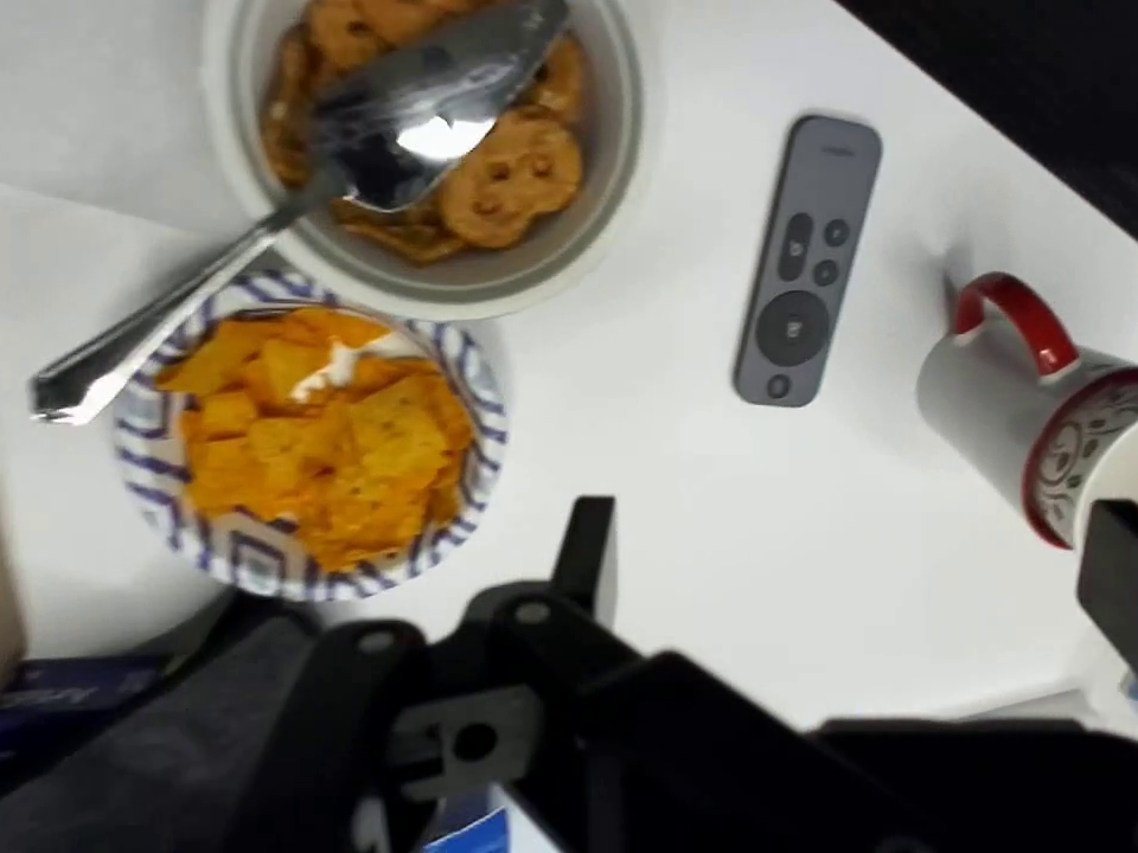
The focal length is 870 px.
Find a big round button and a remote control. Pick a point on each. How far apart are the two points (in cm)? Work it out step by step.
Big round button: at (793, 318), depth ≈ 43.1 cm
Remote control: at (830, 167), depth ≈ 40.5 cm
Offset across the image ≈ 6.8 cm
Depth offset = 43.1 − 40.5 = 2.6 cm
Distance = √(offset across the image² + depth offset²) = √(6.8² + 2.6²) = 7.3 cm
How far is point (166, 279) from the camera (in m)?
0.35
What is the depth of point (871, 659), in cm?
54.8
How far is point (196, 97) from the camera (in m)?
0.33
